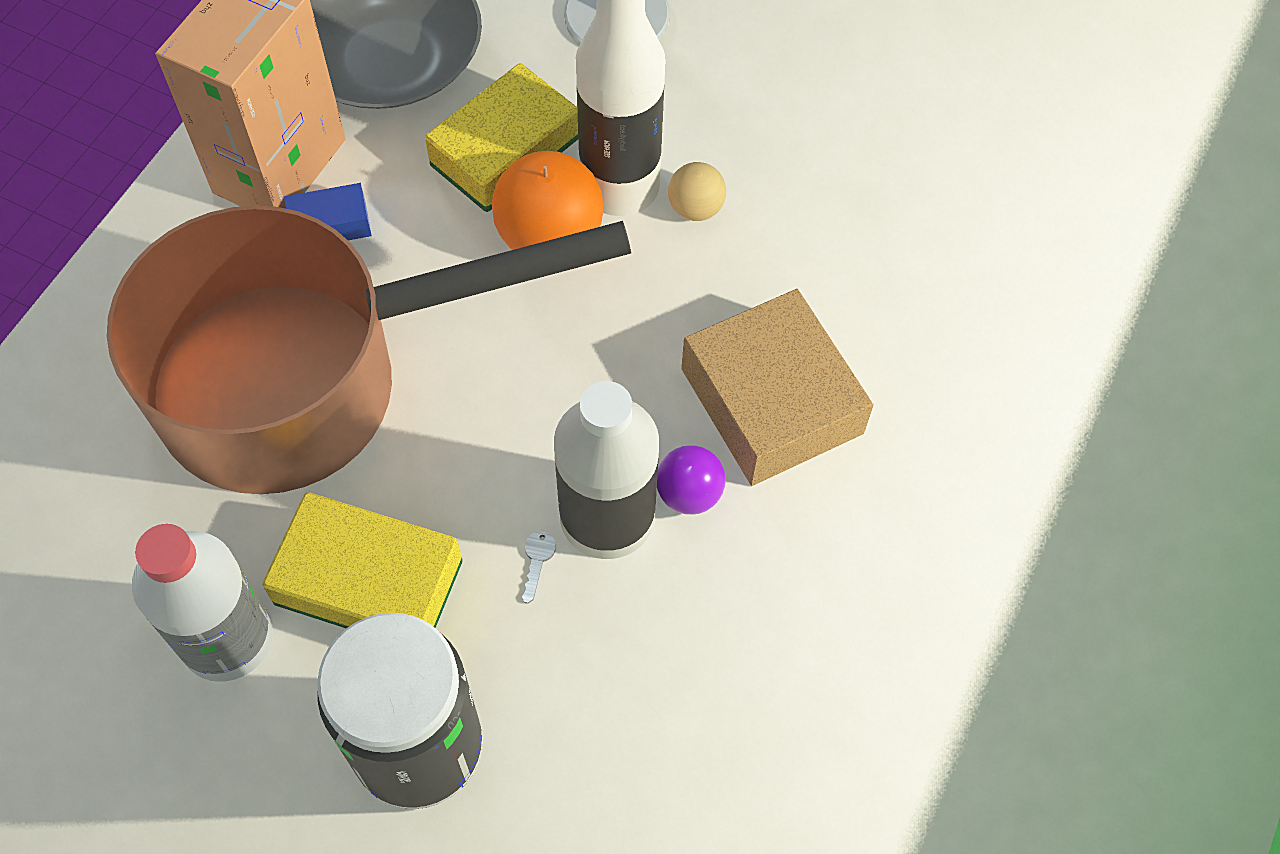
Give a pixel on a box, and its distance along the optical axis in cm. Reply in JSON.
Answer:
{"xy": [775, 386], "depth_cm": 97.9}

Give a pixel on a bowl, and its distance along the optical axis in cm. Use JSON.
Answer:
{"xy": [395, 47], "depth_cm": 115.8}

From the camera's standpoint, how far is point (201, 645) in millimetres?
866

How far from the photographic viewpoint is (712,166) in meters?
1.073

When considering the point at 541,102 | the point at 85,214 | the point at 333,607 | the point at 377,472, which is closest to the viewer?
the point at 333,607

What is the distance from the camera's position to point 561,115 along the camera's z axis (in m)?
1.091

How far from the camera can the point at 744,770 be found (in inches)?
35.74

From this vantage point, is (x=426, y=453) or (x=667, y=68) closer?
(x=426, y=453)

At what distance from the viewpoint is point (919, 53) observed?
116.9 cm

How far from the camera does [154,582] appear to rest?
2.694ft

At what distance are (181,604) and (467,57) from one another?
0.499 meters

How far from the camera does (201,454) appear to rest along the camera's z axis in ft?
3.077

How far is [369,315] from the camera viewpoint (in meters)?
1.024

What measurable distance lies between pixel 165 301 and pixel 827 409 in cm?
45.4

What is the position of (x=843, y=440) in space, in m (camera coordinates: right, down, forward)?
(0.139, 0.009, 1.005)

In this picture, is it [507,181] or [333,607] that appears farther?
[507,181]

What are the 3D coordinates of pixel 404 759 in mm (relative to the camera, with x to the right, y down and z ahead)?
(-126, 178, 787)

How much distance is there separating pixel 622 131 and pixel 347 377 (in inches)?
10.08

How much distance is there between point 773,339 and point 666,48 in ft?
0.996
